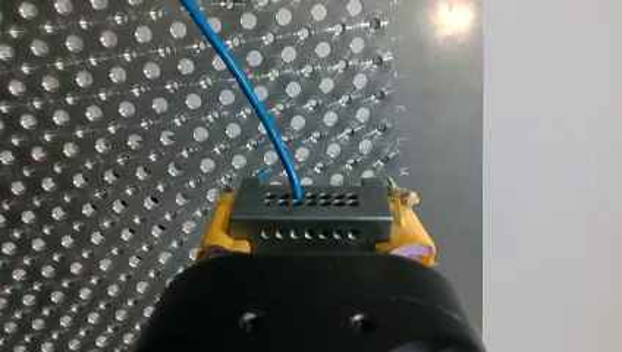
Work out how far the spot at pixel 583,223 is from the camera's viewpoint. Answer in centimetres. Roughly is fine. 35 centimetres
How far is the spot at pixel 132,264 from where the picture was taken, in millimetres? 311 millimetres
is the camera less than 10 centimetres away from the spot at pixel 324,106 No
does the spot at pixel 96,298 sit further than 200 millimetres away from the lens Yes
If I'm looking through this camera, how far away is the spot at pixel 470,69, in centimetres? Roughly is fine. 29 centimetres
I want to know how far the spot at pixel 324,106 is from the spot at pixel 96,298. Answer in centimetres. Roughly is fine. 21 centimetres
